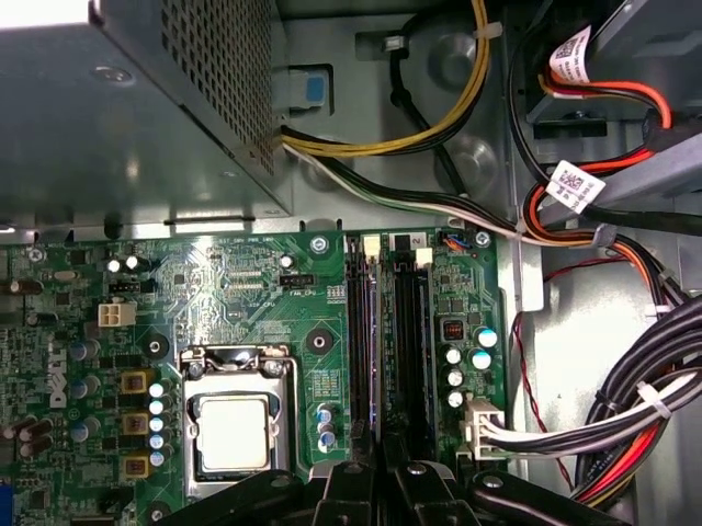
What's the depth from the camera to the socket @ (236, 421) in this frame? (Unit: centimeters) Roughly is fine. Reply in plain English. In this image, the depth of the socket @ (236, 421) is roughly 19 centimeters.
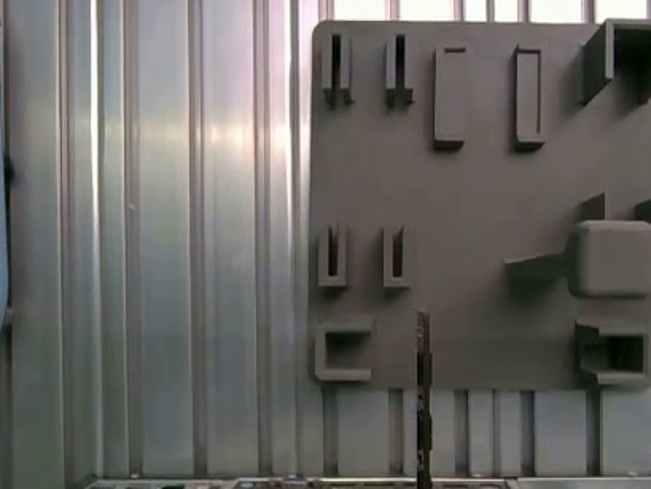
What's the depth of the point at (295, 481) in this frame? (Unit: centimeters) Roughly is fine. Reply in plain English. In this image, the depth of the point at (295, 481) is roughly 35 centimeters.
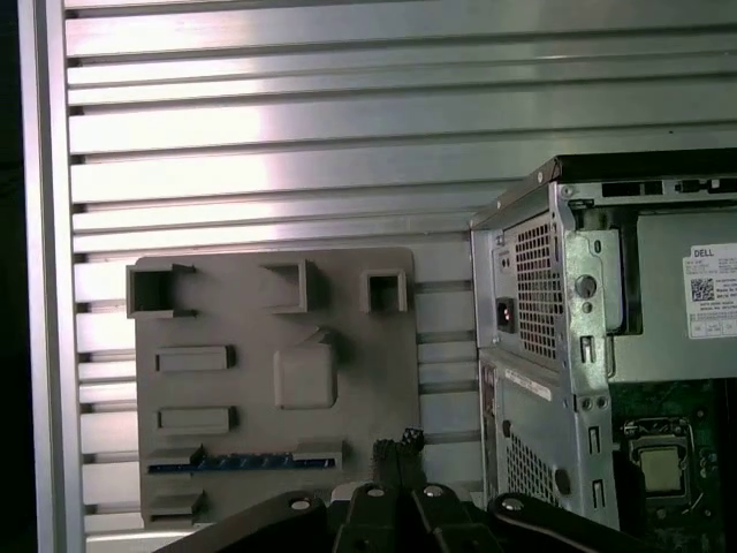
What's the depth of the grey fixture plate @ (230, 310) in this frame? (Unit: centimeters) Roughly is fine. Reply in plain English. In this image, the depth of the grey fixture plate @ (230, 310) is roughly 35 centimeters.
